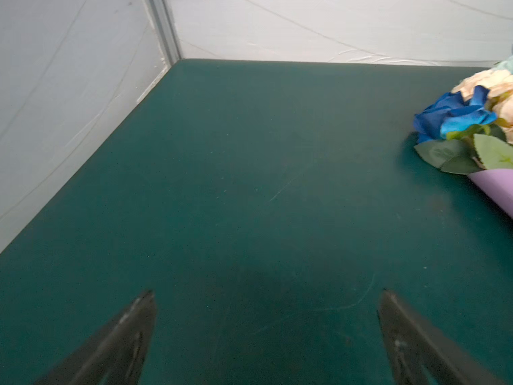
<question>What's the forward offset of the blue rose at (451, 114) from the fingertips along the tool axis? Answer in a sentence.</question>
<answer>In the gripper's forward direction, the gap from the tips to the blue rose at (451, 114) measures 175 millimetres.</answer>
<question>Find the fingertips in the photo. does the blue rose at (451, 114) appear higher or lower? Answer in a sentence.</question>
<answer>The blue rose at (451, 114) is higher in the photo.</answer>
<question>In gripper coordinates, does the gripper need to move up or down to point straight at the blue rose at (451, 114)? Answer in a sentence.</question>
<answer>In the tool frame, the vertical direction toward the blue rose at (451, 114) is up.</answer>
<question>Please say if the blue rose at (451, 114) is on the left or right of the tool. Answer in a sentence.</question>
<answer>Relative to my fingers, the blue rose at (451, 114) is on my right.</answer>
